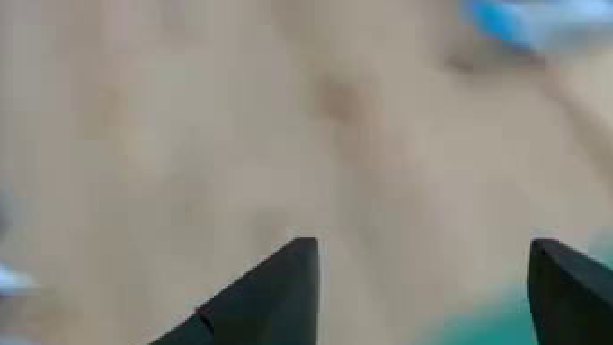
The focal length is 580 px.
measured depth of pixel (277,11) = 14.1 inches
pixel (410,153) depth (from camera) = 11.3 inches
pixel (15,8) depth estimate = 16.2 inches
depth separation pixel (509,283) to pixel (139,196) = 2.5 inches
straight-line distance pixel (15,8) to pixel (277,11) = 7.1 inches
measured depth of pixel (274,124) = 12.4 inches
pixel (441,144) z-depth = 11.3 inches
